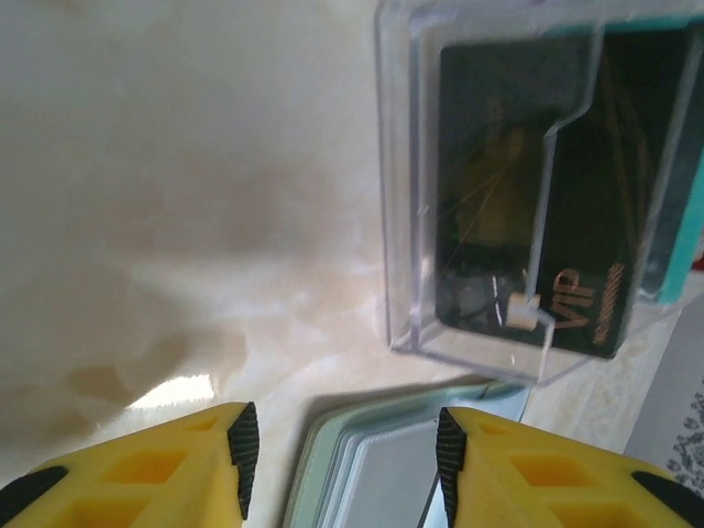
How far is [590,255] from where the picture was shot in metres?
0.115

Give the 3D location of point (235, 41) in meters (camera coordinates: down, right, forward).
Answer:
(-0.046, -0.022, 0.087)

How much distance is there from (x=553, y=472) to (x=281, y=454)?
84 millimetres

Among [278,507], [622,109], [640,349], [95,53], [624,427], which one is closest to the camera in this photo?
[95,53]

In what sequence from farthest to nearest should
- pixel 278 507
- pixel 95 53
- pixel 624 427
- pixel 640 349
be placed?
pixel 624 427
pixel 640 349
pixel 278 507
pixel 95 53

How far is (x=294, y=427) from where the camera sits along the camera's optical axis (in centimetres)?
13.1

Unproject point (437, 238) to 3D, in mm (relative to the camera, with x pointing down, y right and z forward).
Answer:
(-9, 29, 136)

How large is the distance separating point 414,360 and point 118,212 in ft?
0.381

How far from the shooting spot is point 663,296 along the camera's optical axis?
14.5 centimetres

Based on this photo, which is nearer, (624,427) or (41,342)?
(41,342)

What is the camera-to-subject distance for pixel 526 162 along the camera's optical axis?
11.2cm

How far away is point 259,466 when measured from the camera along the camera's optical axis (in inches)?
4.99

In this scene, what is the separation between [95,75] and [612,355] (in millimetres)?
144

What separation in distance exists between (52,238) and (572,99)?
114 millimetres

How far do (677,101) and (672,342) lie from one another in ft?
1.913

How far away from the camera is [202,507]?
63mm

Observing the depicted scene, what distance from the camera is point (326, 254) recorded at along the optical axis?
0.119 meters

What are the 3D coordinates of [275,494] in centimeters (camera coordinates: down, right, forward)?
(7.1, -2.2, 13.5)

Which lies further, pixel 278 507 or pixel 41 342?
pixel 278 507

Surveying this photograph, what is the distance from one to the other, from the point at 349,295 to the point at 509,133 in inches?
2.46

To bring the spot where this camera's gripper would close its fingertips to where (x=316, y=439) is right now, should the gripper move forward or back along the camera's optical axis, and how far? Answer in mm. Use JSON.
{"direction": "forward", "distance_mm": 34}

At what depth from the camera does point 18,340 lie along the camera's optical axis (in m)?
0.078

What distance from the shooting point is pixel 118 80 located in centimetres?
7.6

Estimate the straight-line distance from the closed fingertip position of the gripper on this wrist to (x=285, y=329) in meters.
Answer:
0.034

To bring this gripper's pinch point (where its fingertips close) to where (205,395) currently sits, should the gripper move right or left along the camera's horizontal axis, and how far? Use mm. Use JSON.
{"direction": "left", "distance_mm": 35}

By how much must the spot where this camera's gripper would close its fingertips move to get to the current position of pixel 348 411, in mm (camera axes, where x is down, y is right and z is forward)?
(12, 0, 45)

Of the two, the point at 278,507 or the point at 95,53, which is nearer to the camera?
the point at 95,53
